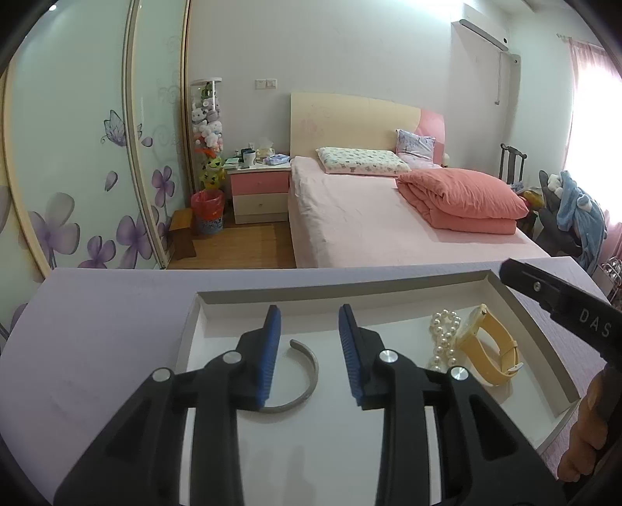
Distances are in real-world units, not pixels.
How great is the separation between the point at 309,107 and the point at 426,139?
1088mm

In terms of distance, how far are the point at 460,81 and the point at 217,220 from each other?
8.936 feet

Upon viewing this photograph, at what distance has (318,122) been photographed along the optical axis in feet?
5.74

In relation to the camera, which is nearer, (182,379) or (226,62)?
(182,379)

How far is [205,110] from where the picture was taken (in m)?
1.44

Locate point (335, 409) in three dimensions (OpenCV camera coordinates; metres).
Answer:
(0.018, 0.111, 0.145)

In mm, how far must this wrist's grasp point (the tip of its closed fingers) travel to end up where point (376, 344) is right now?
53

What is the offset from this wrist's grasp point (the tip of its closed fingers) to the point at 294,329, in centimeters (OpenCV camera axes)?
(-1.4, 3.1, 7.0)

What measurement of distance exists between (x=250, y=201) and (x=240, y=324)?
1.68 metres

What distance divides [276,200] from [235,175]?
0.37 meters

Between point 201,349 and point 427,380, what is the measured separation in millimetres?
172

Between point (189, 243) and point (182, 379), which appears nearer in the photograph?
point (182, 379)

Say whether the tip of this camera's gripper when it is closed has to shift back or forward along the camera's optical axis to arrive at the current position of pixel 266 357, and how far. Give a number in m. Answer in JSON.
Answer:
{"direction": "back", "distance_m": 0.054}

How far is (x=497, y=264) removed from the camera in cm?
30.4

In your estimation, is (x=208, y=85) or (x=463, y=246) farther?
(x=208, y=85)

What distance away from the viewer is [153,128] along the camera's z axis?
3.638ft

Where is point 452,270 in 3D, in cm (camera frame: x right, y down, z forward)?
(19.1, 2.2, 28.0)

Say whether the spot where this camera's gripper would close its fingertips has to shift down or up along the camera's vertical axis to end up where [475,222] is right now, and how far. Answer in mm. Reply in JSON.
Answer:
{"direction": "up", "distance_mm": 195}

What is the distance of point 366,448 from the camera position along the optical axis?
0.12 m

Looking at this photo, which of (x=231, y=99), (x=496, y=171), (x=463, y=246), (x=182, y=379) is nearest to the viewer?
(x=182, y=379)

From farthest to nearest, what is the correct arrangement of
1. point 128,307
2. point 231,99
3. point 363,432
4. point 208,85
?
point 231,99 → point 208,85 → point 128,307 → point 363,432

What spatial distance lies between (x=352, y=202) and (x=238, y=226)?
100.3 cm

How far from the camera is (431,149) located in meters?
1.86

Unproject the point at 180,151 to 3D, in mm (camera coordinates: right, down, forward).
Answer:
(-1044, -822, 1591)

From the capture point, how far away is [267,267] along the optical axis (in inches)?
57.04

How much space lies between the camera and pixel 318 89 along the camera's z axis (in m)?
1.64

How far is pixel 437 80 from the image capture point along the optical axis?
1.62 meters
